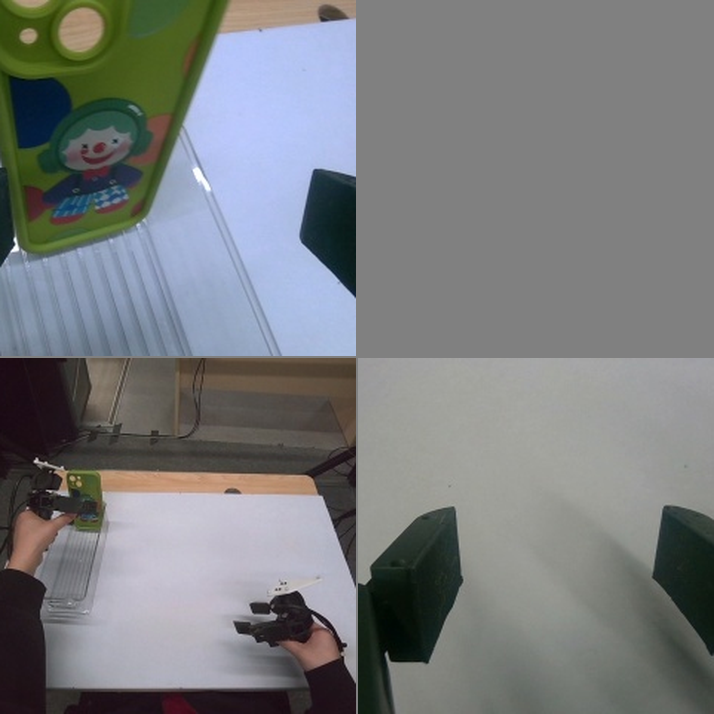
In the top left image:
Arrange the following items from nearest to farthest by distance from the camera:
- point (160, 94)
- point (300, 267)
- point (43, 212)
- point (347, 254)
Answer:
point (347, 254) < point (160, 94) < point (43, 212) < point (300, 267)

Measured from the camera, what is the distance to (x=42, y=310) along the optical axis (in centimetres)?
16.5

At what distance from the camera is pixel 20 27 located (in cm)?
7.6

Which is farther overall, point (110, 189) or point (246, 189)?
point (246, 189)

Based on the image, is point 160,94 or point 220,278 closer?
point 160,94

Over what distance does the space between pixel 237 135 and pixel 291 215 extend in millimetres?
74

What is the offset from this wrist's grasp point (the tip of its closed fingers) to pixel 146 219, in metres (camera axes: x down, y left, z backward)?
(0.025, 0.012, -0.100)

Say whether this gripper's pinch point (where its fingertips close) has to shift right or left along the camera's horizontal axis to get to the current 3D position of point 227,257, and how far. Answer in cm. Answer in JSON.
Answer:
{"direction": "right", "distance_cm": 4.2}

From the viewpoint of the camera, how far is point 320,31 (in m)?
0.368

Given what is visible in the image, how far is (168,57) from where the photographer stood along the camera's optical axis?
0.110 meters

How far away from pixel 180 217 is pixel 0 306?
122mm

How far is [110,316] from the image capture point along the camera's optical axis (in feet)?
0.588

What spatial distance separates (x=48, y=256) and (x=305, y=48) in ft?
1.038

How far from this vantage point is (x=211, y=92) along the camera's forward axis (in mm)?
277

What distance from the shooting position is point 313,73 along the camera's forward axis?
0.337 m

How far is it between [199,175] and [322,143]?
13.0 centimetres

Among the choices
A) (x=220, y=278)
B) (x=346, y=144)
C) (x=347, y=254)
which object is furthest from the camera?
(x=346, y=144)

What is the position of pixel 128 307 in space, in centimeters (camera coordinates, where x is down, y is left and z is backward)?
(7.6, 2.9, -18.5)

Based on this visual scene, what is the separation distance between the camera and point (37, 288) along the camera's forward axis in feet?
0.553

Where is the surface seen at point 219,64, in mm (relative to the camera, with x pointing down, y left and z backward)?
(-100, -35, -292)

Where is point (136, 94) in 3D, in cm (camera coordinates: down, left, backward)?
(-3.0, 1.5, -11.6)

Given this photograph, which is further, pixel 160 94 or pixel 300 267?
pixel 300 267

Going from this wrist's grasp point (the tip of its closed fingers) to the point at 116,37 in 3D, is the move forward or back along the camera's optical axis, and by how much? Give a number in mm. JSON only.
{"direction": "back", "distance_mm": 19}

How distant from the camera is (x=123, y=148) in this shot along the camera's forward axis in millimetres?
136

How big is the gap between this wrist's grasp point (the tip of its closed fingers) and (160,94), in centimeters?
3.5
